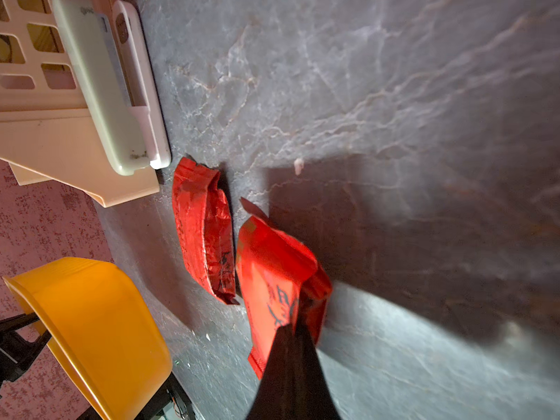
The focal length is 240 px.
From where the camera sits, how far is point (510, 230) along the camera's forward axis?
2.33 inches

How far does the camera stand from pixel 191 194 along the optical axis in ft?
0.51

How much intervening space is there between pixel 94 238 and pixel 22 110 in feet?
2.01

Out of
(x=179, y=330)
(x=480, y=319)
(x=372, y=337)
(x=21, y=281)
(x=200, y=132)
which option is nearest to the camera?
(x=480, y=319)

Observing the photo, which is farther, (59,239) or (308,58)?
(59,239)

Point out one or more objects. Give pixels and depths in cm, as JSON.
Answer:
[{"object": "tea bag", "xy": [207, 233], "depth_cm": 14.8}]

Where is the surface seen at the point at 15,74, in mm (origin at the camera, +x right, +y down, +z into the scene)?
(-166, -80, 155)

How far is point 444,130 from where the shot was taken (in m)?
0.06

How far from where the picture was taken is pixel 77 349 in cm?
19.9

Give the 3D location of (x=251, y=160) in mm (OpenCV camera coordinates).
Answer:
(-15, -25, 127)

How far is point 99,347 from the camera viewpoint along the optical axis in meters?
0.21

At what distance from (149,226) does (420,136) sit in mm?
324

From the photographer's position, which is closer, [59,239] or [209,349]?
[209,349]

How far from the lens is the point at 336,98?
8.3 centimetres

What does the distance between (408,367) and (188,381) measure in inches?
17.94

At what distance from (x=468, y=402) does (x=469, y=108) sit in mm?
92

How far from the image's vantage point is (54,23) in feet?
0.54

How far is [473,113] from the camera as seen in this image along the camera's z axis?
5.8cm
